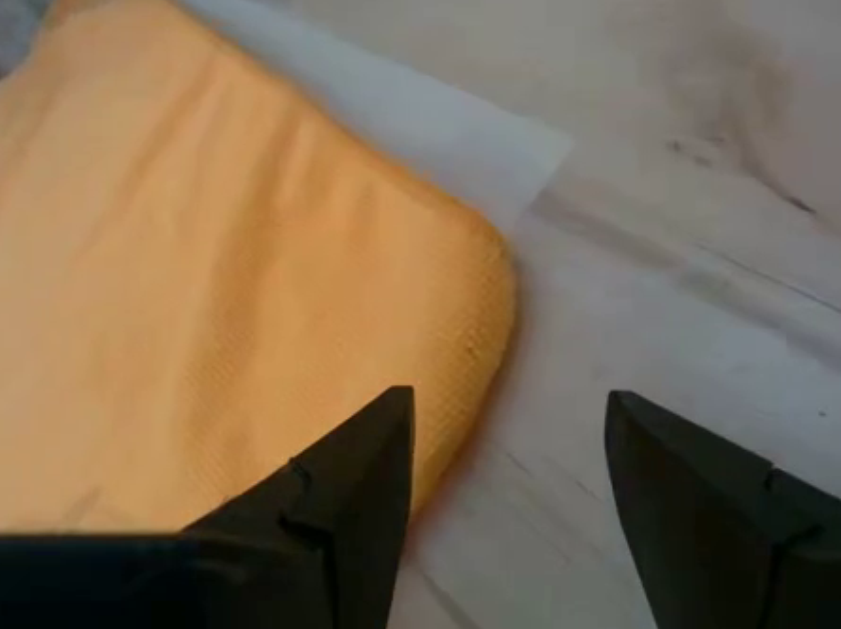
[INFO] sideways move to the orange cloth at pixel x=171, y=274: 10.7 centimetres left
[INFO] remaining fingertip advance to the orange cloth at pixel x=171, y=274: 10.4 centimetres
